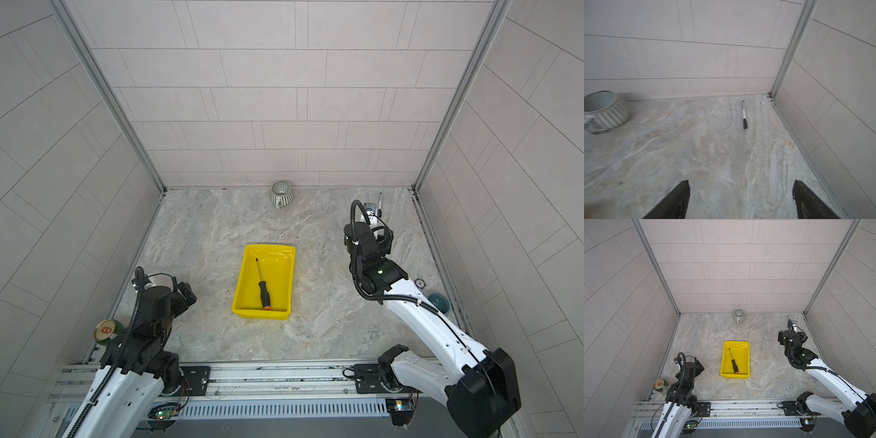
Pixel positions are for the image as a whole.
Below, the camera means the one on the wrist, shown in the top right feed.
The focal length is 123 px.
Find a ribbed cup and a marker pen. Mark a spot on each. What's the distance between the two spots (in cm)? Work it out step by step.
Ribbed cup: at (601, 110), depth: about 34.5 cm
Marker pen: at (744, 116), depth: about 48.7 cm
Gap across the image: about 40.4 cm
Depth gap = 48.7 - 34.5 = 14.2 cm
Total distance = sqrt(gap across the image^2 + depth gap^2) = sqrt(40.4^2 + 14.2^2) = 42.8 cm
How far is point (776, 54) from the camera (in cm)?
51.9
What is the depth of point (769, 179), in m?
0.341
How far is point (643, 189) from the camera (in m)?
0.288
